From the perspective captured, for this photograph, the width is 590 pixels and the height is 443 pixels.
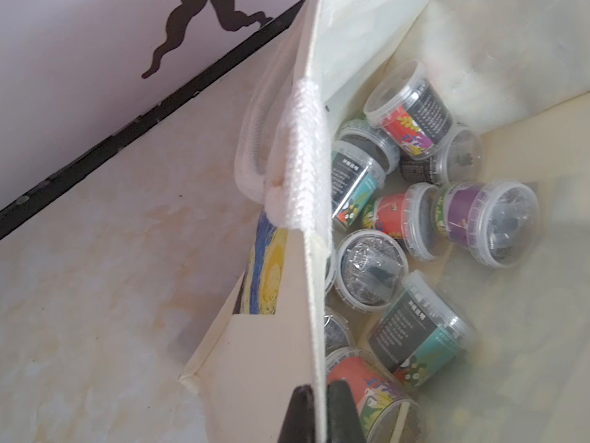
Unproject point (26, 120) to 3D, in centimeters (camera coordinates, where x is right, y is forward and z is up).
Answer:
(-28.2, 39.7, 10.1)

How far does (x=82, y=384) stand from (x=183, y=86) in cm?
34.2

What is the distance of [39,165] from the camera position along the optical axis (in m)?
0.44

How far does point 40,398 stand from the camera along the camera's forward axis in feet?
1.22

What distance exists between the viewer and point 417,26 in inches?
11.30

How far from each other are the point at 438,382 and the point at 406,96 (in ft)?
0.68

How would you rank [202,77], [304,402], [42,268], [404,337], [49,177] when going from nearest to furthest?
[304,402], [404,337], [42,268], [49,177], [202,77]

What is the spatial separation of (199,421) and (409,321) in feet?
0.72

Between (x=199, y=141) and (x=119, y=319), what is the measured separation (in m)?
0.20

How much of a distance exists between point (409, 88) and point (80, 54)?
340mm

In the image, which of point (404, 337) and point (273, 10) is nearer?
point (404, 337)

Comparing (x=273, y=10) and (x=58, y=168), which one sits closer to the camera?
(x=58, y=168)

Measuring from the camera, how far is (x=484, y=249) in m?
0.27

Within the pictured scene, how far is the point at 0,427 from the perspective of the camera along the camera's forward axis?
36.6 cm

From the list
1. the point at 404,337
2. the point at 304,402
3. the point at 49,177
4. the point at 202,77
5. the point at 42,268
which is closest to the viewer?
the point at 304,402

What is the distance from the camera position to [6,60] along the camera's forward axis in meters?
0.35

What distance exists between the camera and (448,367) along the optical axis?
11.00 inches

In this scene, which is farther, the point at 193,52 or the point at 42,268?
the point at 193,52

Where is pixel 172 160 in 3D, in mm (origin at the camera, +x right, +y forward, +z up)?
(-144, 442, 68)

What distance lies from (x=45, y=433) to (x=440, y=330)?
0.36m

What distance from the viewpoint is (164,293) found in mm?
396

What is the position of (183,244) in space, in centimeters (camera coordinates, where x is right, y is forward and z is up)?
(-12.0, 41.1, -2.2)

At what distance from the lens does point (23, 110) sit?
15.36 inches
